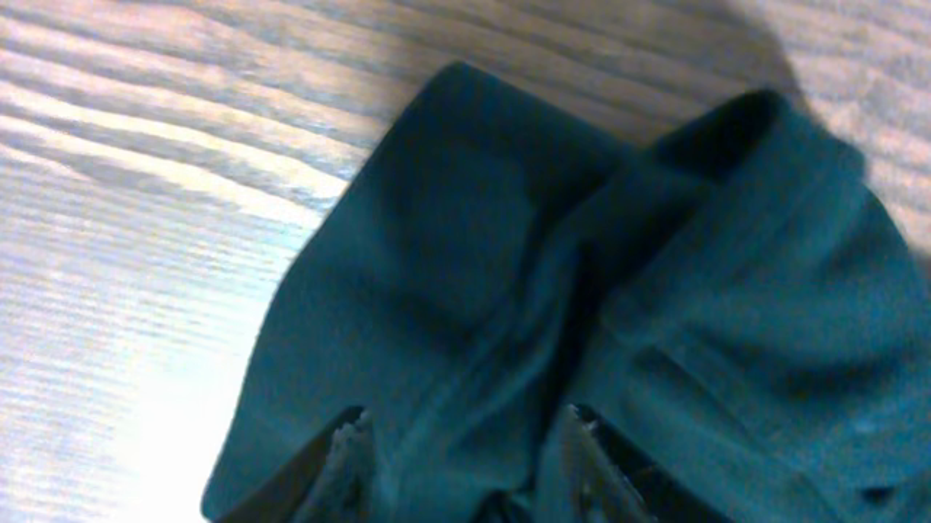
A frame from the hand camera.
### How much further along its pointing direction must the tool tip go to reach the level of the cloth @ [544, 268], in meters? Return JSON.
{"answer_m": 0.059}

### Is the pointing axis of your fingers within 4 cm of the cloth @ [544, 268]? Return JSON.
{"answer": true}

